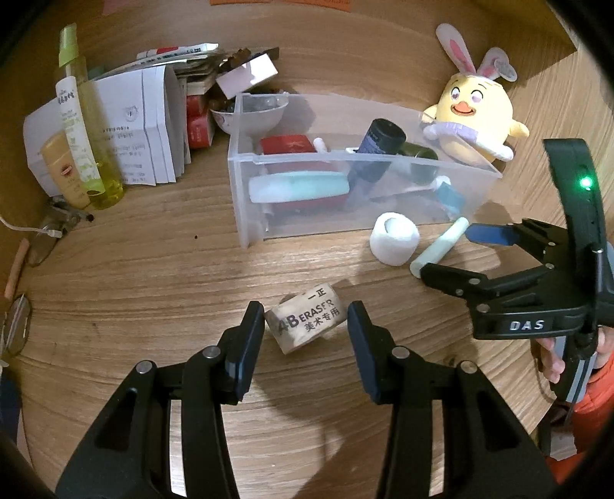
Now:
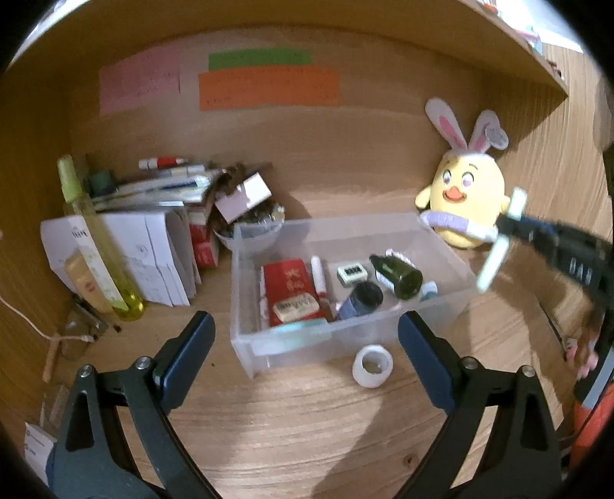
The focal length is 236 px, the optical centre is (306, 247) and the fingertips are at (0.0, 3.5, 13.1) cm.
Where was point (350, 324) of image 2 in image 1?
[373, 159]
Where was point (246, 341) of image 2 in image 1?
[246, 160]
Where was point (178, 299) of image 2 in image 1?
[163, 174]
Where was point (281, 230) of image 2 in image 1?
[285, 109]
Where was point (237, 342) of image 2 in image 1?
[234, 161]
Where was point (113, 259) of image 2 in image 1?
[97, 133]
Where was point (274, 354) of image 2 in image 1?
[277, 205]
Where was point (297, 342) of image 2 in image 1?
[307, 187]
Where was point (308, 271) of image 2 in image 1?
[312, 145]
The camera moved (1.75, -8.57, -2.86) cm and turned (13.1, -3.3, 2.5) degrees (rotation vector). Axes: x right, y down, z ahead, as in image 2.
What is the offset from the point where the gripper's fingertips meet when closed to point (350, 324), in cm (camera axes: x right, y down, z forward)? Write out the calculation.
Same point in image 1: (373, 159)
Lens distortion: too large to triangulate
Depth by eye ~ 17.4 cm
Right of the camera ~ 3.4 cm
Down from the camera ~ 6.0 cm
Offset = (right, down, depth) - fingertips = (3.4, 6.0, 17.4) - (0.0, 3.5, 13.1) = (3.4, 2.5, 4.3) cm
Would the fingertips close on that exact spot? no
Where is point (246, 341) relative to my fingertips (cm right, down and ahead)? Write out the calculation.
Same point in image 1: (246, 160)
Lens distortion: too large to triangulate
Depth by eye ~ 15.6 cm
Right of the camera ~ -4.3 cm
Down from the camera ~ 6.7 cm
Offset = (right, down, depth) - fingertips = (-4.3, 6.7, 15.6) - (0.0, 3.5, 13.1) = (-4.3, 3.2, 2.5) cm
Would the fingertips close on that exact spot? no
